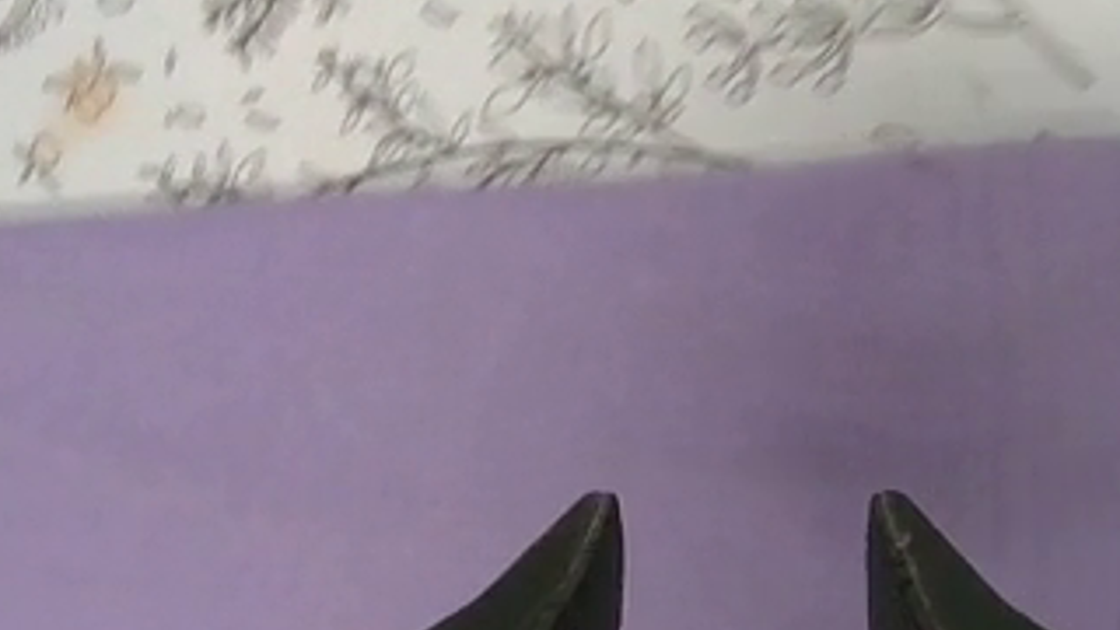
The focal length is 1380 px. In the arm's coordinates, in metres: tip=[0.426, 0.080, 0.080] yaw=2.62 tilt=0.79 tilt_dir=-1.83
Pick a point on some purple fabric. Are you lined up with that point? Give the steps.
Purple fabric: at (78, 491)
Where the gripper would land if it went straight down: (853, 422)
Gap right in the image ≈ -0.143 m
Gap up in the image ≈ -0.020 m
Image right, in the arm's axes = (cos(yaw), sin(yaw)) = (cos(2.62), sin(2.62)) = (-0.867, 0.498)
Image up, in the arm's axes = (-sin(yaw), cos(yaw)) = (-0.498, -0.867)
Move = gap right × image right + gap up × image up = -0.143 × (-0.867, 0.498) + (-0.020) × (-0.498, -0.867) = (0.134, -0.054) m
Goal = tip + move = (0.426, 0.080) + (0.134, -0.054) = (0.560, 0.026) m
Distance to move = √(0.134² + (-0.054)²) = 0.144 m
Lined up (within 0.02 m)? 0.144 ≥ 0.02, so no
